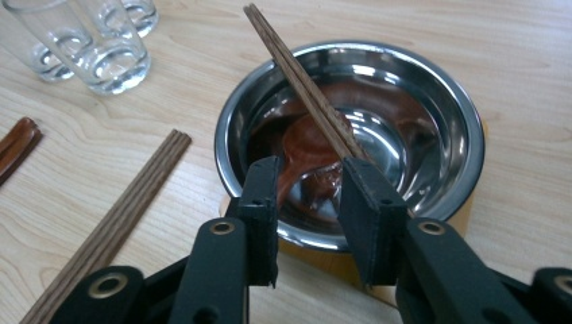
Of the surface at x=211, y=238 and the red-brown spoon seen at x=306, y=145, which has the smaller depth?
The surface at x=211, y=238.
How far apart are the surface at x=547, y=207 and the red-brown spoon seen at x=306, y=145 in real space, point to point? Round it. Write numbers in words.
Fourteen centimetres.
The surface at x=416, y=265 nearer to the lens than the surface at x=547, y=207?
Yes.
